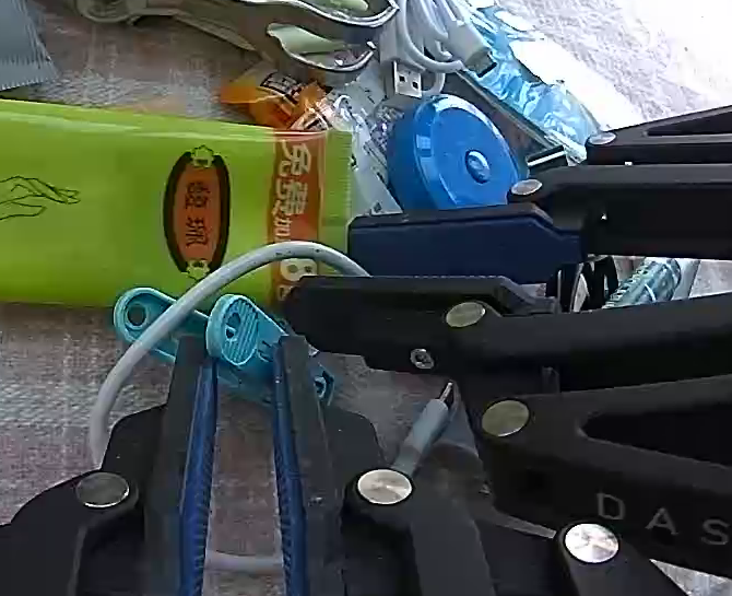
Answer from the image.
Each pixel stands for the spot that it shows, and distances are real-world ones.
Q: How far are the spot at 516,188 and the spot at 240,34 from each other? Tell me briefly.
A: Estimated: 8.3 centimetres.
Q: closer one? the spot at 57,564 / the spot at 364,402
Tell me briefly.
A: Pretty sure it's the spot at 57,564.
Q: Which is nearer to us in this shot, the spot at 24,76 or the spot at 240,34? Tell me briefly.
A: The spot at 24,76 is the nearer one.
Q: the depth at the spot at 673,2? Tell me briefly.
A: About 36.4 centimetres.
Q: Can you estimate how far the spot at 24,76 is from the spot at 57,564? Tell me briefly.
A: ~11.6 centimetres
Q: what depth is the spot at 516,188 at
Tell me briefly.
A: It's 14.9 centimetres away.
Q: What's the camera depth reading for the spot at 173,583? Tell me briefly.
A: I'd say 6.9 centimetres.
